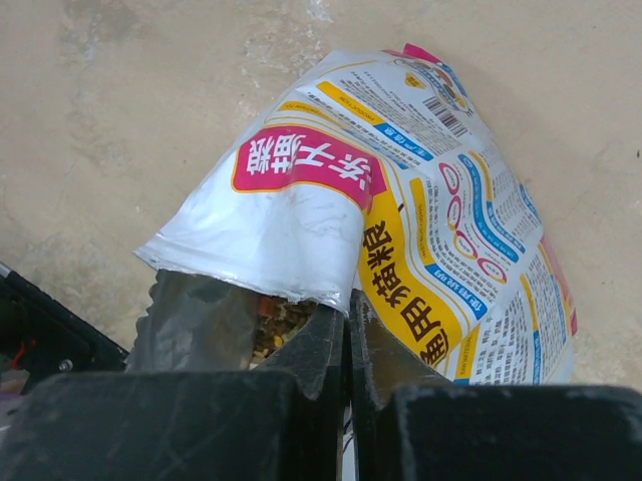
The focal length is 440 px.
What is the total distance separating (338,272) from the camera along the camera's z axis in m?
0.129

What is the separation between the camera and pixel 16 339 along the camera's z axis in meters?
0.490

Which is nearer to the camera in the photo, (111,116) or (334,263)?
(334,263)

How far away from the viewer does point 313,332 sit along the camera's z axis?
0.102m

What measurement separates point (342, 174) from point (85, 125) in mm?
432

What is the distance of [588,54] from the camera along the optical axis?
392 mm

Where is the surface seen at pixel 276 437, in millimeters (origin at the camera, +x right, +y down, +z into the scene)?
(-3, 15, 33)

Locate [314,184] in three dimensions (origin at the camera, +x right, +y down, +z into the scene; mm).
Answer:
(-2, -20, 156)

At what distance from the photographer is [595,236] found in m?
0.399

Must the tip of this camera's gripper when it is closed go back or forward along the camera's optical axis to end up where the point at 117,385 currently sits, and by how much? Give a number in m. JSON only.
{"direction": "back", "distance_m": 0.113}

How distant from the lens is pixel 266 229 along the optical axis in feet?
0.551

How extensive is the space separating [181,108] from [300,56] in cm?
13.7

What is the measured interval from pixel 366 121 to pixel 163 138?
33.5 centimetres

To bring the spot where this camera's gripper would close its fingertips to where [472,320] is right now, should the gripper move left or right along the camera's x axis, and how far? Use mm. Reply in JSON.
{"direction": "right", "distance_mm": 59}

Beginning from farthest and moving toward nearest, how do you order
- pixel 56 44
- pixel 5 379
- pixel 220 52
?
pixel 5 379
pixel 56 44
pixel 220 52

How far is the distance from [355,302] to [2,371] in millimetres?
561

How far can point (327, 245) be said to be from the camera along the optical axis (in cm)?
13.7

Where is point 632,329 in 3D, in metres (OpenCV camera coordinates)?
(0.302, 0.086, 0.398)

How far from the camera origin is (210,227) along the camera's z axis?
0.181 metres

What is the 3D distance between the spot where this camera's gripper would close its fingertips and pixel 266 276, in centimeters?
3.3

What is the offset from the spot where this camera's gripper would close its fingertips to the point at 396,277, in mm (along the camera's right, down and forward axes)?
(22, -14, 25)

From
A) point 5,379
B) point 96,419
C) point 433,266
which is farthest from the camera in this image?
point 5,379

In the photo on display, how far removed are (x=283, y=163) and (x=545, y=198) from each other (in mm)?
326

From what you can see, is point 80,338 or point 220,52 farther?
point 80,338

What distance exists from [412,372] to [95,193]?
494 millimetres

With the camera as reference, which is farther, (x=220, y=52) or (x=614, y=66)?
(x=220, y=52)

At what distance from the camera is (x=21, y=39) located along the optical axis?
49.6 centimetres
